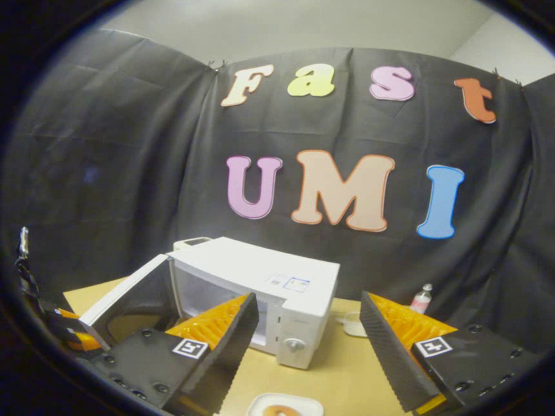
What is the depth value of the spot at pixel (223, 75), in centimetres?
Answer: Around 102.4 centimetres.
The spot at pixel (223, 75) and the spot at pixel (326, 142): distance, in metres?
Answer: Around 0.896 metres.
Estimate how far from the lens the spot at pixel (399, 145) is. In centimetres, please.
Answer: Around 65.4 centimetres.
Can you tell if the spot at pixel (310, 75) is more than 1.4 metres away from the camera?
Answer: No.
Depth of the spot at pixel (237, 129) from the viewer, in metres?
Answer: Around 0.955 metres.
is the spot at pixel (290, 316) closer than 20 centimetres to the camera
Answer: No.
